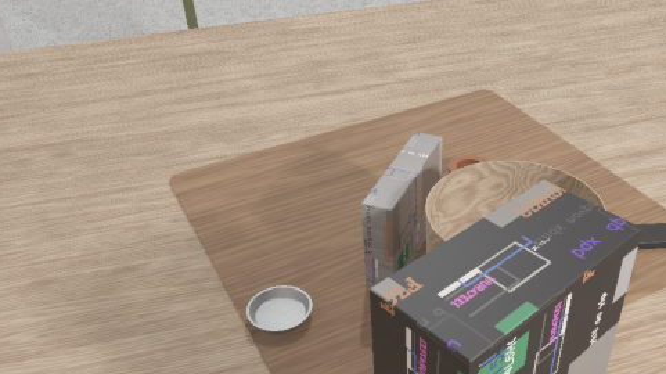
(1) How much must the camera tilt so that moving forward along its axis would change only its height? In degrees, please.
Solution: 56
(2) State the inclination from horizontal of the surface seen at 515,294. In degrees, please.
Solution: 0
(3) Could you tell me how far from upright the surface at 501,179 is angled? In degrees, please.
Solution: 1
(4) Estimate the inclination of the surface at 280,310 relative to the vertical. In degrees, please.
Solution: 90
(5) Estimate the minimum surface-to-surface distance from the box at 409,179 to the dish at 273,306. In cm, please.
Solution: 5.8
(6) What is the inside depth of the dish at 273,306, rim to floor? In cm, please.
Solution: 0.9
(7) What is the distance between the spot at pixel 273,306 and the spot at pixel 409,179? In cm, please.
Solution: 17.5
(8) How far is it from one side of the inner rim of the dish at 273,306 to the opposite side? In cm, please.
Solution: 5.6
